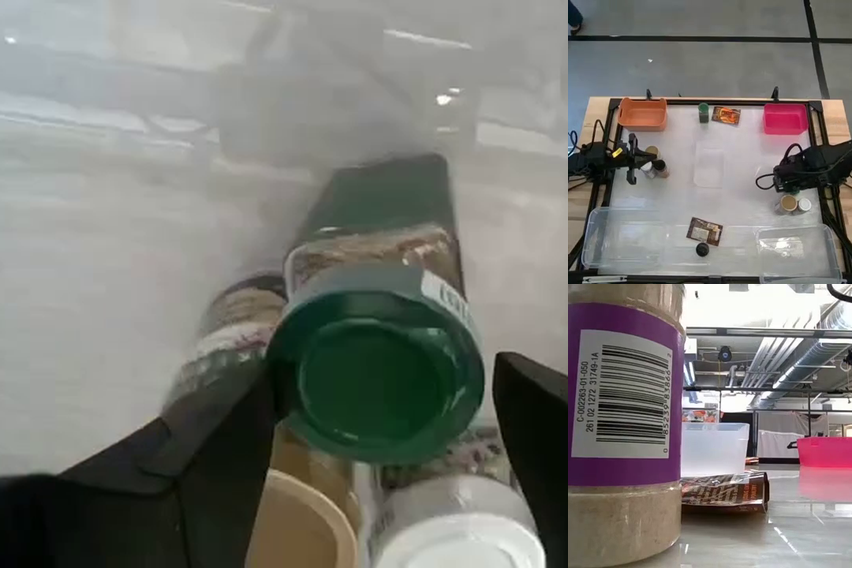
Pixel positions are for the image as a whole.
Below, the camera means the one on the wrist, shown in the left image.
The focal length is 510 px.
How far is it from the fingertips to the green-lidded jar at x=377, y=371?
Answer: about 1.5 centimetres
